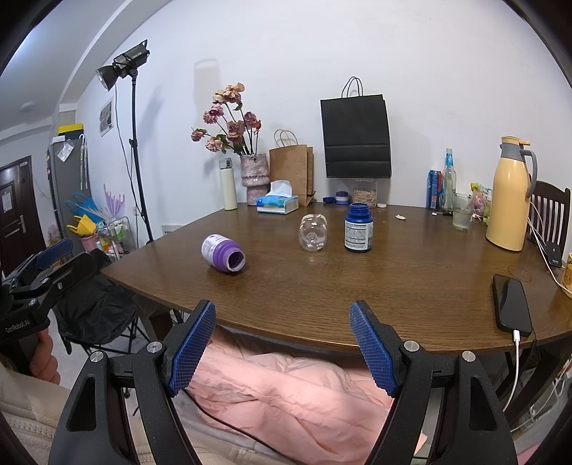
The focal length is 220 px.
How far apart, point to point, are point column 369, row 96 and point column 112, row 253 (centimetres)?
226 centimetres
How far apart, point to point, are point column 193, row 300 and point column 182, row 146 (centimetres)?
119 centimetres
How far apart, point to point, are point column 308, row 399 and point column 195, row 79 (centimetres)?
149 centimetres
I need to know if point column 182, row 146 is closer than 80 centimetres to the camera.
Nope
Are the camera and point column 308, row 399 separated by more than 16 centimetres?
Yep
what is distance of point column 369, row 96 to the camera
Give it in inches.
25 inches
